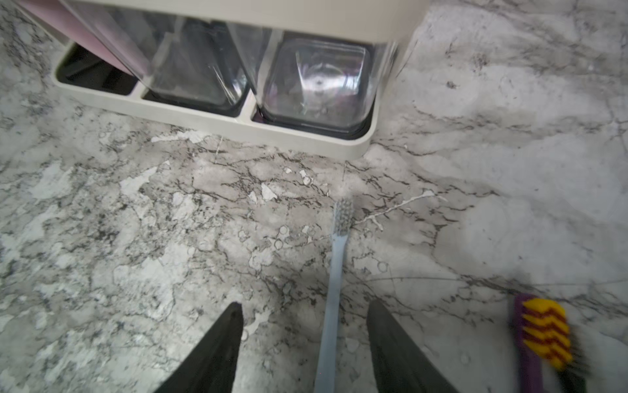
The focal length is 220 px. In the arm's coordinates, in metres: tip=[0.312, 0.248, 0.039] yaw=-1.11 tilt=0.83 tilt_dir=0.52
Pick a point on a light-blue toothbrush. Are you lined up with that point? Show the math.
Light-blue toothbrush: pixel (343, 208)
Where the gripper would land if it went straight down: (309, 309)
Error right in the image ≈ 0.020 m
Error up in the image ≈ 0.052 m
Image right, in the arm's axes = (cos(yaw), sin(yaw)) = (cos(-1.11), sin(-1.11)) = (0.445, -0.896)
Image up, in the arm's axes = (-sin(yaw), cos(yaw)) = (0.896, 0.445)
Move = error right × image right + error up × image up = 0.020 × (0.445, -0.896) + 0.052 × (0.896, 0.445) = (0.055, 0.005) m
New position = tip + move = (0.312, 0.248) + (0.055, 0.005) = (0.367, 0.253) m
Length of the move = √(0.055² + 0.005²) = 0.055 m
Lined up (within 0.02 m)? 0.055 ≥ 0.02, so no
